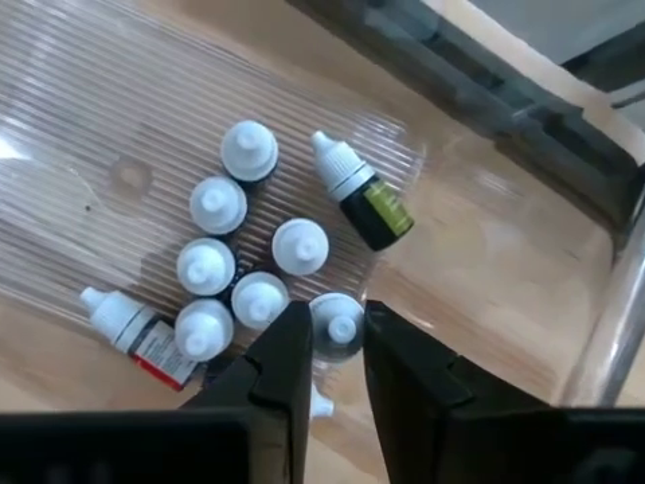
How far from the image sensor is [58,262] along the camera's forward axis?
0.158 meters

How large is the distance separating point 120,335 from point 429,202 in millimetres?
126

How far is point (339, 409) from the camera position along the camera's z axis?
0.569 ft

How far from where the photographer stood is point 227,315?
13.8cm

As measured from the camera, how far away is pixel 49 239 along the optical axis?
15.7 centimetres

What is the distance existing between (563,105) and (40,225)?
20.0cm

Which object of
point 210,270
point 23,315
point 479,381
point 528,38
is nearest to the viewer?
point 479,381

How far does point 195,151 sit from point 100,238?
0.162ft

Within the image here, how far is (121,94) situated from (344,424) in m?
0.154

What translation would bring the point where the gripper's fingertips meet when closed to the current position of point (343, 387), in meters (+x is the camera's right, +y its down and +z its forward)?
(0.005, 0.039, 0.065)

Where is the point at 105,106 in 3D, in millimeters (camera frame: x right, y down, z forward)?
(-82, -51, 159)

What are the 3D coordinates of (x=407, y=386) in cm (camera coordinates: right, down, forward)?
(1.4, 2.4, 7.2)

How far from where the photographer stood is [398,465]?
0.079m

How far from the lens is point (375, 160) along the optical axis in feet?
0.572

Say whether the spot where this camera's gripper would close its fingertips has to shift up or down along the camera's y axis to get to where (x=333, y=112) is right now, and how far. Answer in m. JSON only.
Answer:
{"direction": "up", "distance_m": 0.070}

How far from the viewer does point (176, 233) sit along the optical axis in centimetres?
16.4

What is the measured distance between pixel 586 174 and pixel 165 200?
0.540ft

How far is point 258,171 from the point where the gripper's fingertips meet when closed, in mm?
52

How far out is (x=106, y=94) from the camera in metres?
0.159

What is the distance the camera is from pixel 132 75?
160 mm

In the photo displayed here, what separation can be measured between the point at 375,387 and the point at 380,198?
0.240 ft

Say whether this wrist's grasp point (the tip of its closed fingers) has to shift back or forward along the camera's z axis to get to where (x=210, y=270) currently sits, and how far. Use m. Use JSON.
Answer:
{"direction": "forward", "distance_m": 0.021}

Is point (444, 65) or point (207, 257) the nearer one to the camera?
point (207, 257)

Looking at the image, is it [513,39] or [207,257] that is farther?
[513,39]

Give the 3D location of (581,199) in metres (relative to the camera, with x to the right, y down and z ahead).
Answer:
(0.107, -0.018, 0.187)

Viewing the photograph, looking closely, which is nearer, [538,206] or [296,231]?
[296,231]

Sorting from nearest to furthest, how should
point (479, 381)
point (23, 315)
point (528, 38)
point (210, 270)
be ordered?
point (479, 381) < point (210, 270) < point (23, 315) < point (528, 38)
